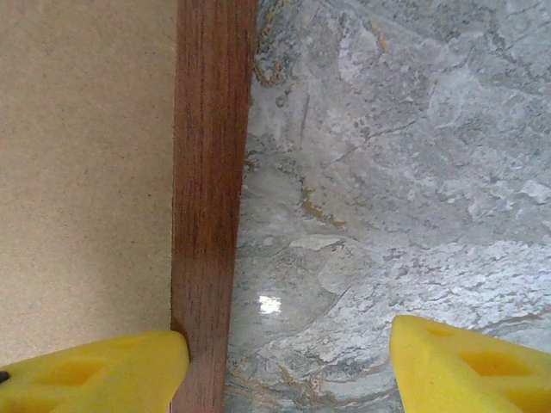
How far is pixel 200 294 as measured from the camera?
0.286ft

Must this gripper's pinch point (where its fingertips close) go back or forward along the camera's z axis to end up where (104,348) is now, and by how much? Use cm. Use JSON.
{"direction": "back", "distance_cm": 1.9}

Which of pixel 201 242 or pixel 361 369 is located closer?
pixel 201 242

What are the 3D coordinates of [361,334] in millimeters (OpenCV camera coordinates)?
(29, 44, 117)

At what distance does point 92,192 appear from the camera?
0.257 ft

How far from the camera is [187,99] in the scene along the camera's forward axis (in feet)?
0.224

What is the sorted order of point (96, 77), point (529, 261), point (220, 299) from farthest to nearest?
point (529, 261) > point (220, 299) > point (96, 77)

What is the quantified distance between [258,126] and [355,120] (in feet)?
0.084

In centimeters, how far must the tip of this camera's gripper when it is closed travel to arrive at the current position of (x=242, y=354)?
2.8

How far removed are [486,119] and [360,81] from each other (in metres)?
0.039

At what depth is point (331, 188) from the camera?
0.313 feet

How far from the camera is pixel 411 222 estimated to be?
0.338 ft

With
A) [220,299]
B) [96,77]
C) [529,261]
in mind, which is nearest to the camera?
[96,77]

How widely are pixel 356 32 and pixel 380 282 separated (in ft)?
0.245

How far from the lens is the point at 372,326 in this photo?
0.116 meters

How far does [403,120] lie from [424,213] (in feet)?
0.098

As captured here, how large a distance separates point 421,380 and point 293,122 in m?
0.069

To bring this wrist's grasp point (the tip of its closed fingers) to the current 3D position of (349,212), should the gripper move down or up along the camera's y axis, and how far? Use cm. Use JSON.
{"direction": "up", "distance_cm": 3.4}

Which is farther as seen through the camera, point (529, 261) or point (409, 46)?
point (529, 261)

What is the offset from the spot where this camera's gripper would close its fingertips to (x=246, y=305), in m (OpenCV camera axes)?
(-0.011, -0.004, 0.013)

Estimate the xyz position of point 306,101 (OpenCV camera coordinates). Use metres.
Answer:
(0.008, -0.027, 0.086)

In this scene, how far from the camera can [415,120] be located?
91 mm

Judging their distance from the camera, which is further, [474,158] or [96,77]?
[474,158]

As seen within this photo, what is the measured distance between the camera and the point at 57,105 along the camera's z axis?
2.77 inches

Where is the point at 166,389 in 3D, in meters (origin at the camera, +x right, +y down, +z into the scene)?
(-0.029, 0.048, 0.088)

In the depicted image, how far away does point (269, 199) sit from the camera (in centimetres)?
9.4
